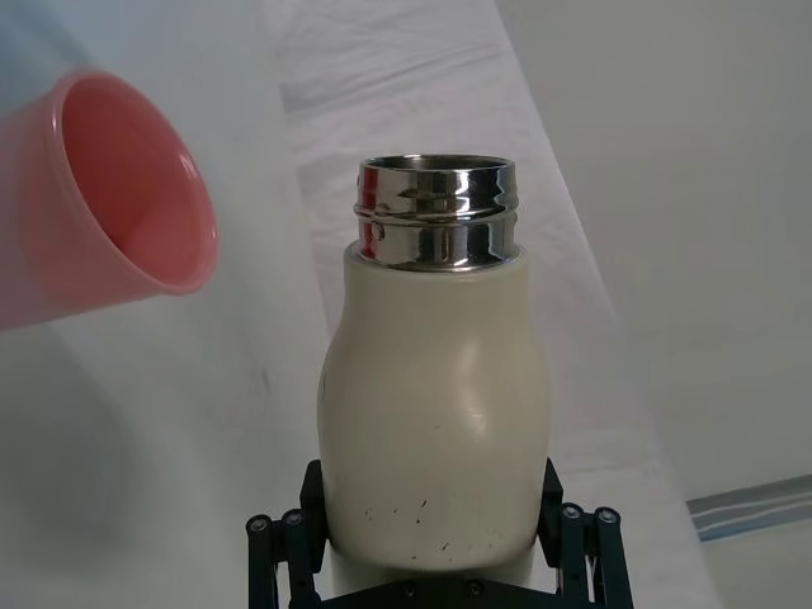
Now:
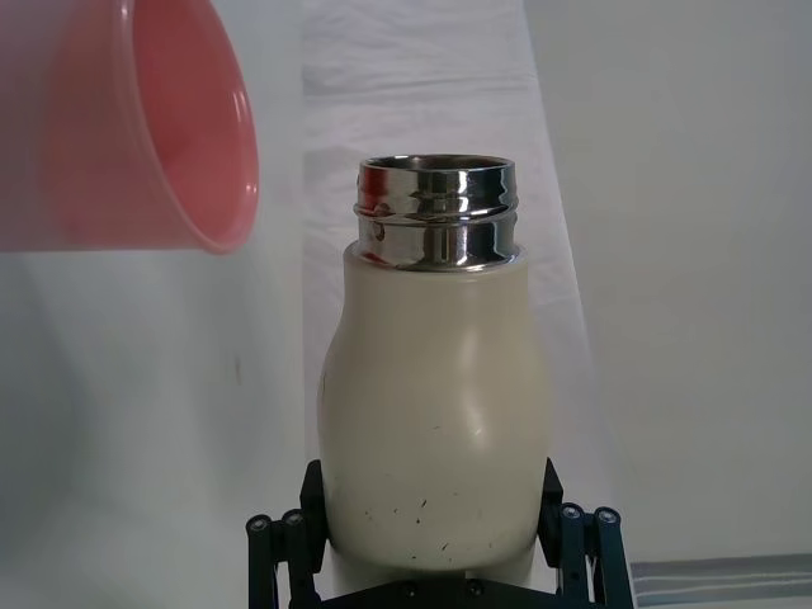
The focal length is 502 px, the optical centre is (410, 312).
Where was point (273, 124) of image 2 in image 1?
[260, 150]
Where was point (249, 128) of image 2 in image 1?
[198, 182]
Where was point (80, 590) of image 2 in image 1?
[152, 585]
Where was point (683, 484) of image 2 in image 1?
[736, 413]
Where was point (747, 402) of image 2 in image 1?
[791, 320]
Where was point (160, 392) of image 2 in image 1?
[192, 414]
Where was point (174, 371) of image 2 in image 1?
[202, 393]
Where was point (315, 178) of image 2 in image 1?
[314, 188]
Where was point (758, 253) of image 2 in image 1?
[777, 165]
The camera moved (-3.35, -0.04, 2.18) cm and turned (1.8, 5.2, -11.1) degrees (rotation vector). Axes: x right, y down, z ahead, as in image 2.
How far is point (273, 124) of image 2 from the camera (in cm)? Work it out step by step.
Match in image 1: (260, 150)
Lens distortion: small
Corrected for the turn = (260, 150) rotated by (-1.8, -5.2, 11.1) degrees = (245, 132)
Disparity in x = 245 - 273 = -28 px
Pixels from centre = 245 - 410 = -165 px
Depth = (focal length * move right - pixels from centre * move ahead) / disparity = (502 * (-3.35) - (-165) * 2.18) / (-28) = (-1681.7 - (-359.7)) / (-28) = -1322 / (-28) = 47.2 cm
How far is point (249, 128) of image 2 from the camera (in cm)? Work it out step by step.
Match in image 1: (198, 182)
Lens distortion: small
Corrected for the turn = (198, 182) rotated by (-1.8, -5.2, 11.1) degrees = (174, 150)
Disparity in x = 174 - 249 = -75 px
Pixels from centre = 174 - 410 = -236 px
Depth = (focal length * move right - pixels from centre * move ahead) / disparity = (502 * (-3.35) - (-236) * 2.18) / (-75) = (-1681.7 - (-514.48)) / (-75) = -1167.22 / (-75) = 15.6 cm
